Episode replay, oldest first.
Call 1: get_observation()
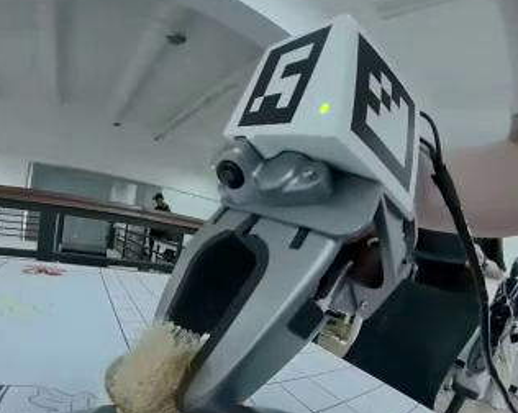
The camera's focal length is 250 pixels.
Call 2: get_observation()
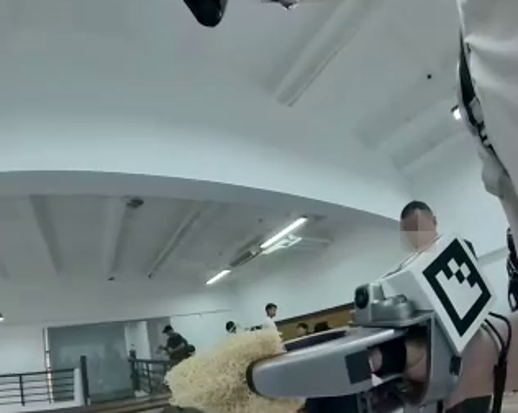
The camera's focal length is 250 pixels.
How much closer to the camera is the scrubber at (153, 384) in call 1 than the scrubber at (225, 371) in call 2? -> 5 cm.
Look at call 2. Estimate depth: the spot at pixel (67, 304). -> Around 452 cm.
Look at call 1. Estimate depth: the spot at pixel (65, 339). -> Around 23 cm.
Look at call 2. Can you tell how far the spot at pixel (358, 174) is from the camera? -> Around 329 cm.
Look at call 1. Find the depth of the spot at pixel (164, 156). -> Around 648 cm.
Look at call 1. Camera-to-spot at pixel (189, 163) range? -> Around 694 cm.
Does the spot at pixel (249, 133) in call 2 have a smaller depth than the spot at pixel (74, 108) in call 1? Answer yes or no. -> Yes.
